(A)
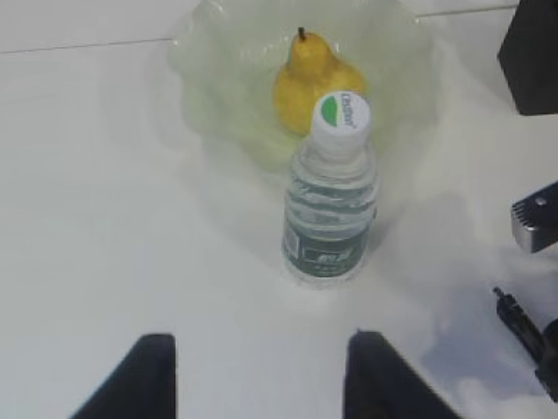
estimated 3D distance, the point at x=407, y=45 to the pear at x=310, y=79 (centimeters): 10.7
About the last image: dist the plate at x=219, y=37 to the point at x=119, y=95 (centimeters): 10.1
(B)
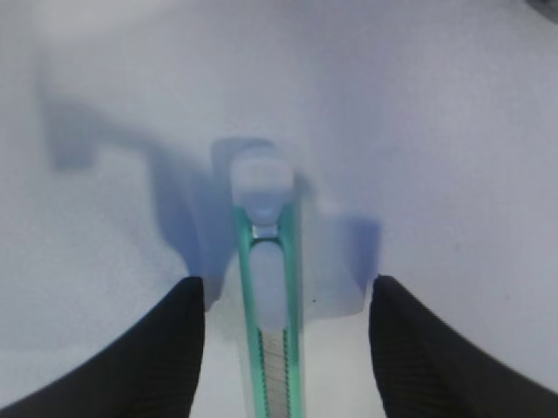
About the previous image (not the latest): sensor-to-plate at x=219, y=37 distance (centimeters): 60.5
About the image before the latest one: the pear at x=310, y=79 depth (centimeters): 53.7
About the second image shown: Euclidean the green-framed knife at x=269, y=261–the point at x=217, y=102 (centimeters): 4.2
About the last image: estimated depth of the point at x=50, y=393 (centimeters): 6.7
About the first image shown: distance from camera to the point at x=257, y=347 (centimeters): 49.4
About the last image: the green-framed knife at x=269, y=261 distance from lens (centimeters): 11.2
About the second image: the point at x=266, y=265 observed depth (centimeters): 11.2
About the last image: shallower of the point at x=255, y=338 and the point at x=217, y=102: point at x=217, y=102
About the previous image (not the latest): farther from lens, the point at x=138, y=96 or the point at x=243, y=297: point at x=138, y=96
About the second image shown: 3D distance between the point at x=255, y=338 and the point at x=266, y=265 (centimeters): 2.6
